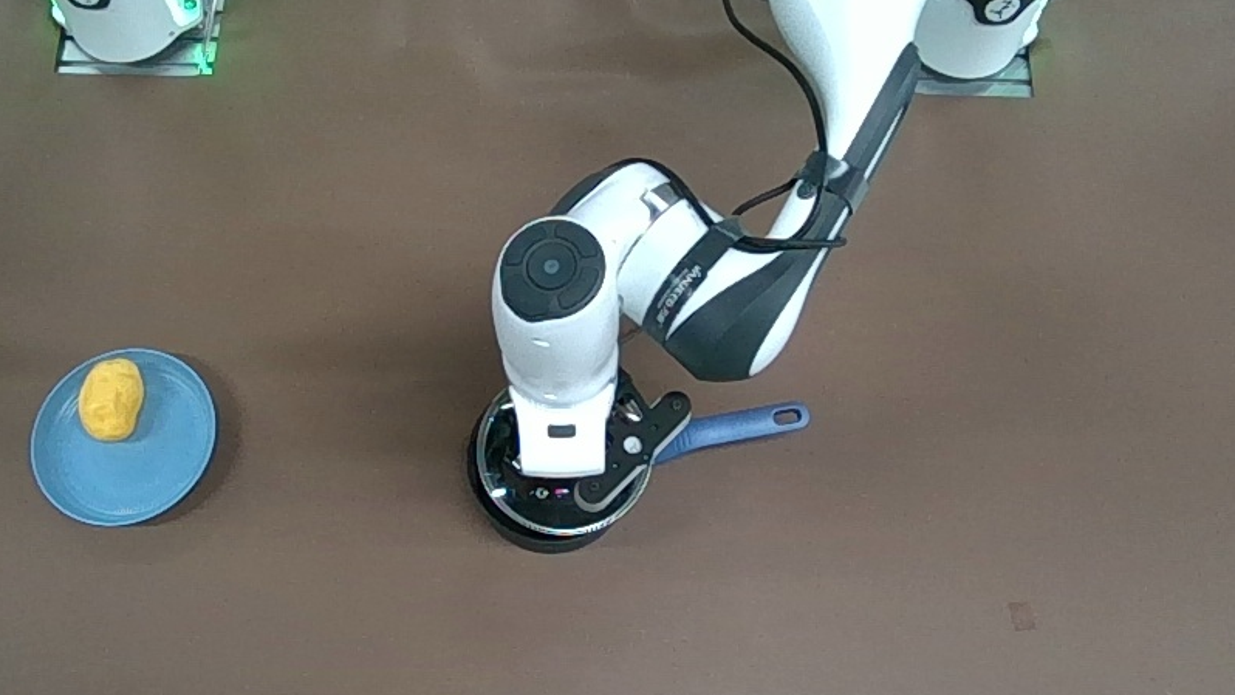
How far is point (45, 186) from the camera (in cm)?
120.4
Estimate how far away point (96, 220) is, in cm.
118.9
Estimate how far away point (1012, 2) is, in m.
1.135
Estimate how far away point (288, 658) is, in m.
1.028
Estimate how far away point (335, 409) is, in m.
1.115
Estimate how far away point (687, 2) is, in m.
1.277
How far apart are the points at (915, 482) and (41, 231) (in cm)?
103.6
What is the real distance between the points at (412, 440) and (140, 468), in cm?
29.3
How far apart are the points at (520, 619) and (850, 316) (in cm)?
50.5
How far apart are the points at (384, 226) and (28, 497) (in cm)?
49.0
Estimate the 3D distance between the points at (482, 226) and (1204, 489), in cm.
84.5
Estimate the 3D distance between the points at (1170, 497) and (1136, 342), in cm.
17.9
